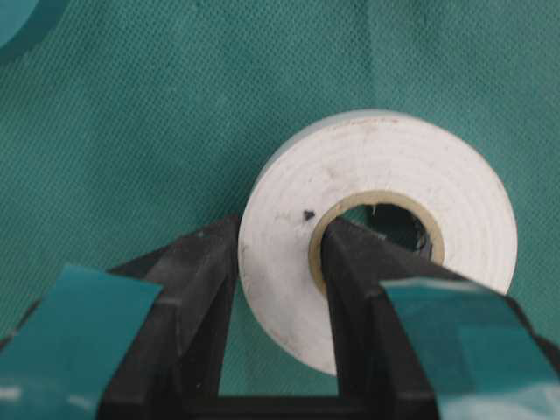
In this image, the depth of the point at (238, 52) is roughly 15.7 cm.
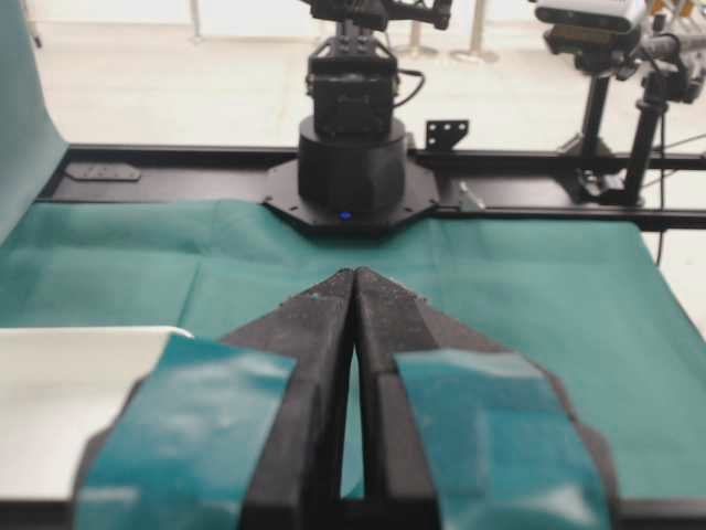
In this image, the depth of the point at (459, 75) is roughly 376.6 cm.
